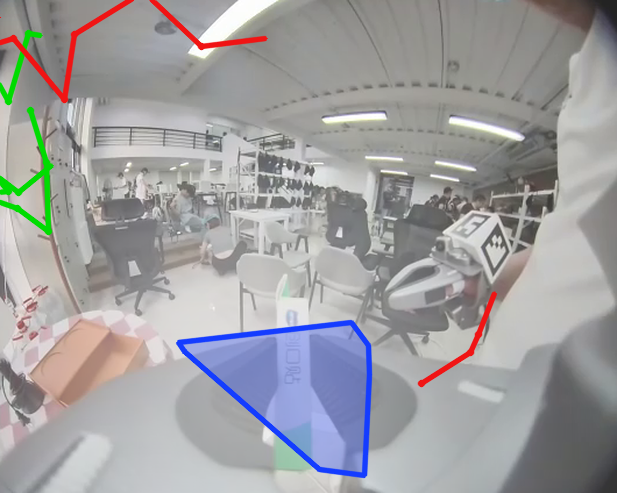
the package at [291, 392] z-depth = 9 cm
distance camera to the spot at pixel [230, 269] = 224 cm
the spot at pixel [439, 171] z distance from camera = 516 cm
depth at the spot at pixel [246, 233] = 354 cm
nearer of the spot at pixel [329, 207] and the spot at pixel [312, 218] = The spot at pixel [329, 207]
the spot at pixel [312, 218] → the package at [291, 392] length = 519 cm
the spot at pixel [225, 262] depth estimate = 210 cm
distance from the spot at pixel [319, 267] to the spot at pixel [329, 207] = 151 cm
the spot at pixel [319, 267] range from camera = 134 cm
